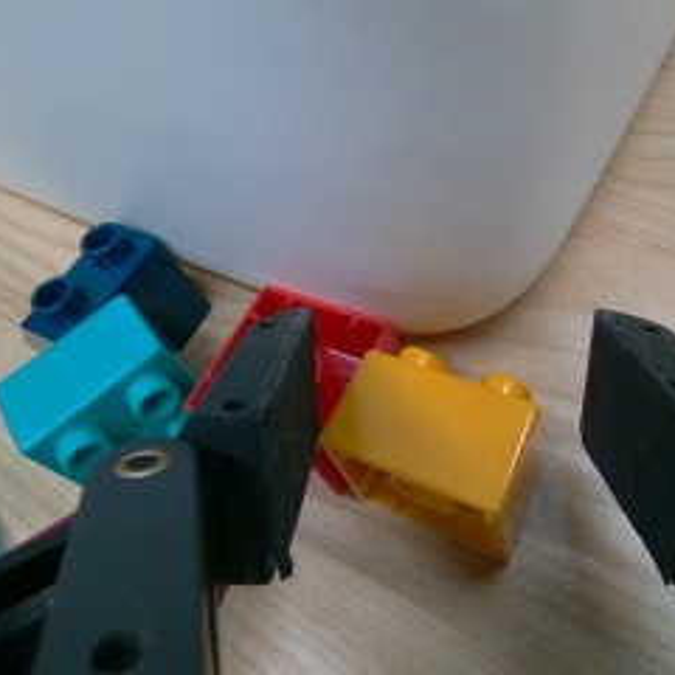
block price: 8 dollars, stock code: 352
**How much is the width of the yellow brick at (434, 448)? Answer in a sentence.**
It measures about 0.030 metres.

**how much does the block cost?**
the block costs 8 dollars.

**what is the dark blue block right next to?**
the turquoise block

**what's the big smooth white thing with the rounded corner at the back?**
it looks like the side of a white plastic bin or container.

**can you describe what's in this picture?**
a black robot gripper is reaching over some colourful toy building blocks on a light wooden surface, with a big white rounded object behind them.

